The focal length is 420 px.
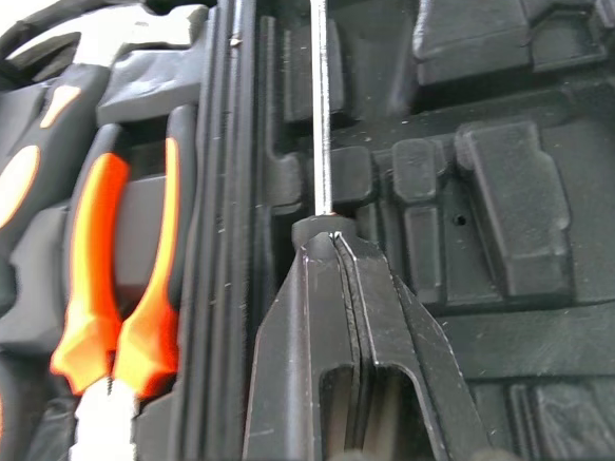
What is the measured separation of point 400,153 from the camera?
12.2 centimetres

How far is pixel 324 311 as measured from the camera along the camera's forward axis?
0.218 ft

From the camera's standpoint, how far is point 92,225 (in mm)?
147

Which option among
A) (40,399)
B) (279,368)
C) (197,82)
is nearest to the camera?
(279,368)

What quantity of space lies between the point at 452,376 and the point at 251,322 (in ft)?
0.218

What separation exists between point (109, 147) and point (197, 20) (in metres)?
0.066

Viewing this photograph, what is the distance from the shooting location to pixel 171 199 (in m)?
0.140

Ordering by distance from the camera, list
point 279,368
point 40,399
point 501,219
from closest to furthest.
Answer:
point 279,368, point 501,219, point 40,399

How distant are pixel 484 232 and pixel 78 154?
15.5cm

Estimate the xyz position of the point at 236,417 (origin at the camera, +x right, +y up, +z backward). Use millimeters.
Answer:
(-18, -48, -106)

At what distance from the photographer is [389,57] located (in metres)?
0.153

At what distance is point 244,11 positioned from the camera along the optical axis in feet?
0.523

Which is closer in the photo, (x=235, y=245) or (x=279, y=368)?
(x=279, y=368)

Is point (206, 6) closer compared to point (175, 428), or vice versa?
point (175, 428)

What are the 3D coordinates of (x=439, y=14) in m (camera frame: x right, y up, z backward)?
(0.043, 0.071, -0.135)

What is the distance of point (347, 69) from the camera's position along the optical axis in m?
0.155

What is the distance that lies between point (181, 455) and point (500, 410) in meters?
0.082

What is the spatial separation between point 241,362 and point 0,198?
12.5 cm

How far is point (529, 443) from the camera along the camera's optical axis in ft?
0.313

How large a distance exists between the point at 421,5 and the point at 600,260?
98mm

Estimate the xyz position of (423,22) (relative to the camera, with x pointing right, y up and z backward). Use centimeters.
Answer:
(3.8, 6.8, -13.5)

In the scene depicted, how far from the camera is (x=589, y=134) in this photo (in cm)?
12.5
